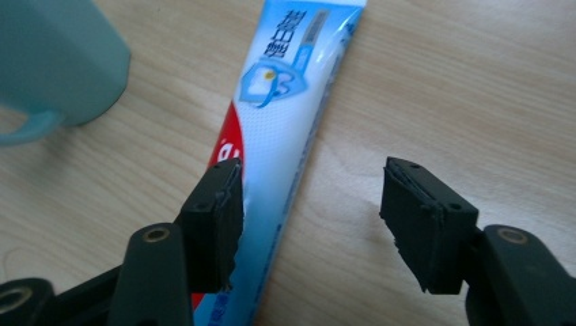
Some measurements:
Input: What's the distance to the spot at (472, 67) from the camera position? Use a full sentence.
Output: The range from the camera to the spot at (472, 67) is 14.6 centimeters.
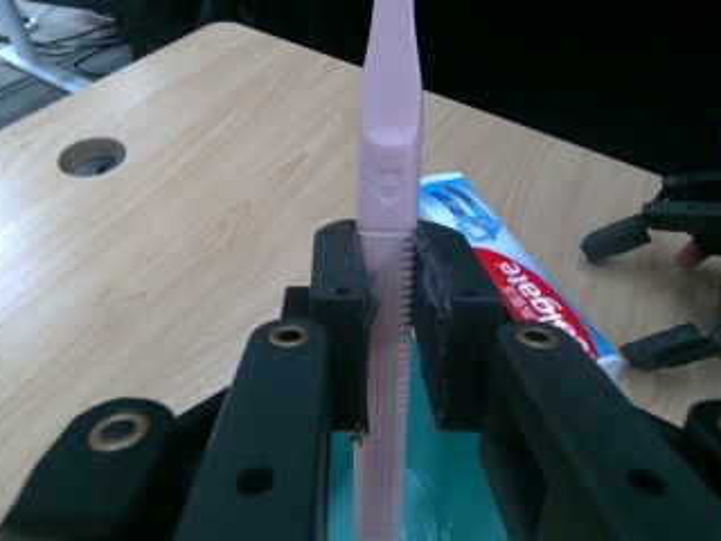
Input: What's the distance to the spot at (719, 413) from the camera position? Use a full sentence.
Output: The range from the camera to the spot at (719, 413) is 6.2 centimeters.
